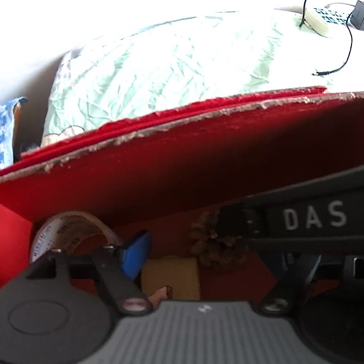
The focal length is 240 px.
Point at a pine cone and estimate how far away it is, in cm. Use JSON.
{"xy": [216, 246], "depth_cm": 18.1}
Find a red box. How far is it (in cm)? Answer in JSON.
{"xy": [167, 162], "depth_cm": 14.3}
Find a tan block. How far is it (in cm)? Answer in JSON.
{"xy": [170, 278], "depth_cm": 16.3}
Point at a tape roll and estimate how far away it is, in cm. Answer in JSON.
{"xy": [70, 229], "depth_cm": 18.1}
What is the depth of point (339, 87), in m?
0.319
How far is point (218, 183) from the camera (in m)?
0.189
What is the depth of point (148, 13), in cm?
37.3
